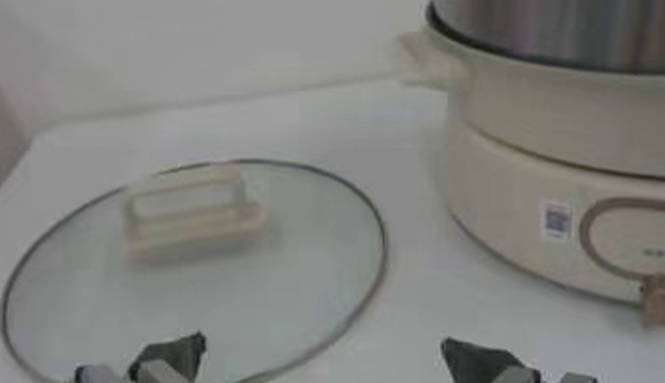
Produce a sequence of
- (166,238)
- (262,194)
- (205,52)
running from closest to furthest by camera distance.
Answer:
(166,238) → (262,194) → (205,52)

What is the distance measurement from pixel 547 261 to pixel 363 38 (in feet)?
1.311

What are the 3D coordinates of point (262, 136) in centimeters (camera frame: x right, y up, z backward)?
(-7.1, 5.5, -61.6)

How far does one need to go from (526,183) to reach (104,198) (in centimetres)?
35.6

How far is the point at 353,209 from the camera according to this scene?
0.484 meters

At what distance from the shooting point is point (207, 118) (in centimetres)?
67.3

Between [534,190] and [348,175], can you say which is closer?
[534,190]

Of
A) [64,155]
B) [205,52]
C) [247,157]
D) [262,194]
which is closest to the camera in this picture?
[262,194]

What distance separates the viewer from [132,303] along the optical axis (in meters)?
0.410

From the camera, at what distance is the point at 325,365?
1.164ft

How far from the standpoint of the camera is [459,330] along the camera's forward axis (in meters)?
0.367

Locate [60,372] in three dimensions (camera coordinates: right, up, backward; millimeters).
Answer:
(-166, -110, -361)

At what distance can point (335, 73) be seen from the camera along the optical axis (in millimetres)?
717

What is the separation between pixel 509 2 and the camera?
319mm

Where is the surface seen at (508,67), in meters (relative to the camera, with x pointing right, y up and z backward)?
(0.094, 0.066, -0.333)

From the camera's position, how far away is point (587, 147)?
12.93 inches

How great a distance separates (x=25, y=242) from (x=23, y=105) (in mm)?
273

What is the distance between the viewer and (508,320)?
0.369 meters

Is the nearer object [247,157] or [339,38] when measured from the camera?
[247,157]

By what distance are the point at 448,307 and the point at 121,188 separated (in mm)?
321

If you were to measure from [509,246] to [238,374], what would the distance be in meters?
0.186

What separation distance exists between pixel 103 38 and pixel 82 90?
69 mm

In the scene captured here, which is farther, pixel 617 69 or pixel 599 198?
pixel 599 198
